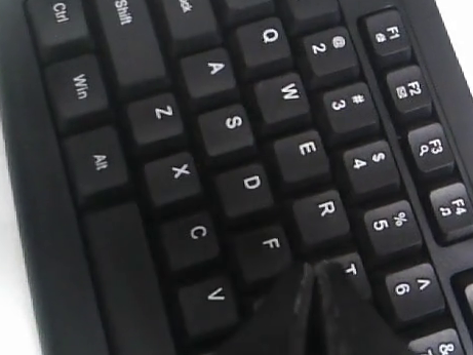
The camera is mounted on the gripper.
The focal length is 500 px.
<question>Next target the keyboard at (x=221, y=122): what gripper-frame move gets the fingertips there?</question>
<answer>Left: 2.7 cm, then up: 3.8 cm, then forward: 4.8 cm</answer>
